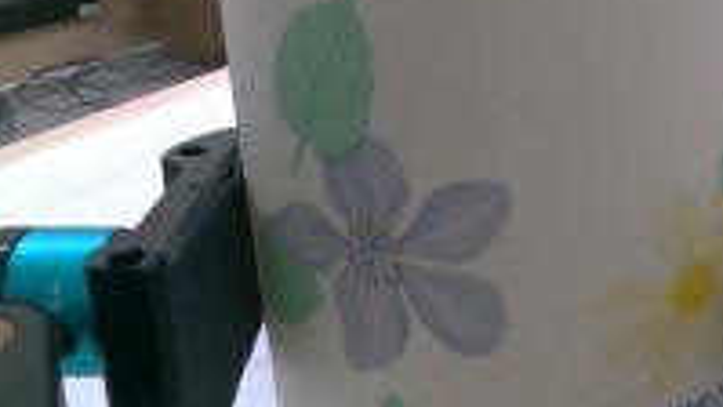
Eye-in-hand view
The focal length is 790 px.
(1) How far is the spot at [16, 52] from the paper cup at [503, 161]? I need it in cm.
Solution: 282.3 cm
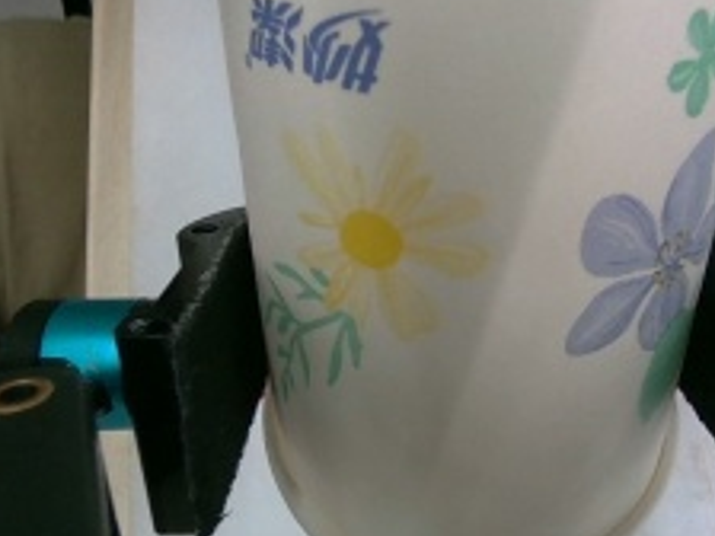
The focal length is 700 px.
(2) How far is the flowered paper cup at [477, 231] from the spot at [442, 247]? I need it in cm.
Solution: 0.4 cm
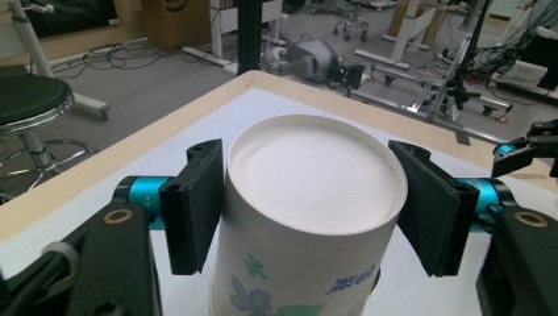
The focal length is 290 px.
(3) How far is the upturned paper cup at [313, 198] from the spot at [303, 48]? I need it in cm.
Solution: 196.5 cm
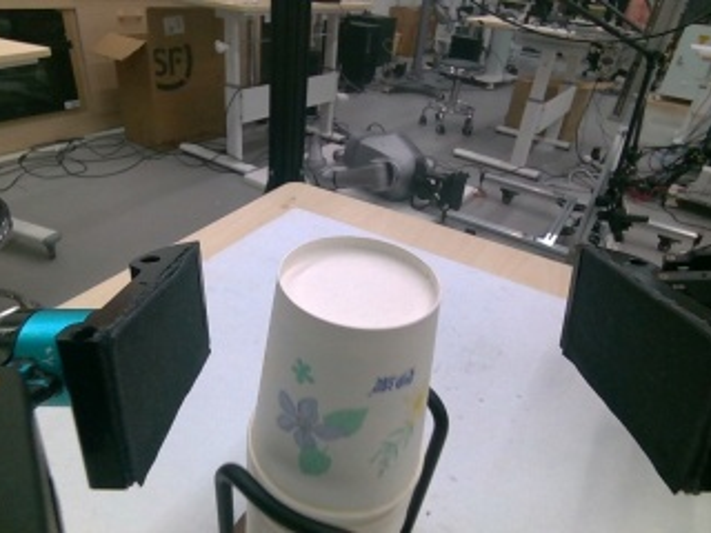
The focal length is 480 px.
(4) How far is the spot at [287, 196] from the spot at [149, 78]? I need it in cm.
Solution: 191.8 cm
